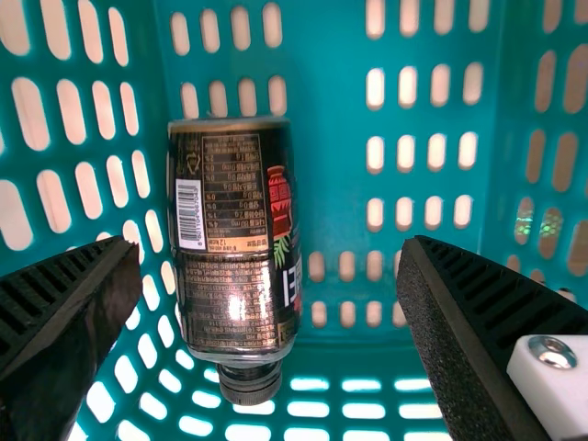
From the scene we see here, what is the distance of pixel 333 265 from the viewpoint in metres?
0.239

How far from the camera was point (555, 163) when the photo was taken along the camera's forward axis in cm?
16.3

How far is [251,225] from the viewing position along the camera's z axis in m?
0.166

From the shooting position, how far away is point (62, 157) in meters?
0.145

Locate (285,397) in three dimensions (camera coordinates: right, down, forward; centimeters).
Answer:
(-0.6, 11.6, 22.7)

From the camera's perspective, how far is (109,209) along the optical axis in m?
0.171

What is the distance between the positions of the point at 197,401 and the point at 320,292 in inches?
4.05

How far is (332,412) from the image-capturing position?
21.7 centimetres

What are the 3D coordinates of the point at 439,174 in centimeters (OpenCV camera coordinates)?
(8.7, -2.4, 21.3)

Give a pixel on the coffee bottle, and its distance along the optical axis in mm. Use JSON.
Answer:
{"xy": [234, 295], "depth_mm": 175}

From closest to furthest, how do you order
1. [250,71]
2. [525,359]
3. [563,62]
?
1. [525,359]
2. [563,62]
3. [250,71]

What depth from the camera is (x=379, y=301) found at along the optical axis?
244mm

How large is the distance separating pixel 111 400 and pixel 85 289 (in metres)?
0.120

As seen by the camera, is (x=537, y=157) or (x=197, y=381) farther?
(x=197, y=381)

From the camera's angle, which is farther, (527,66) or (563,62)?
(527,66)

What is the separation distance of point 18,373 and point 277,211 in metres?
0.118

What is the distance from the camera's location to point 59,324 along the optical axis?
0.076 metres

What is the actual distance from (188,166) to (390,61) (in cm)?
12.4
